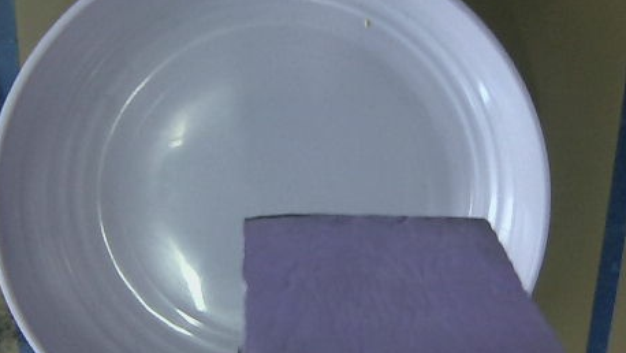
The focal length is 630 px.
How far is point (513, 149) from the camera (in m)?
0.238
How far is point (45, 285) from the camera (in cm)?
23.2
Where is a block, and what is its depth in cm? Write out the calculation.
Location: (397, 346)
Edge pixels: (243, 346), (561, 346)
Apparent size = 561 - 243 = 318 px
Actual size ≈ 6.1 cm
Depth = focal length × actual size / apparent size = 630 × 6.1 / 318 = 12.1 cm
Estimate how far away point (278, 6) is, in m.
0.226
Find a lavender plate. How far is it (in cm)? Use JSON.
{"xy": [131, 177], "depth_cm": 24.0}
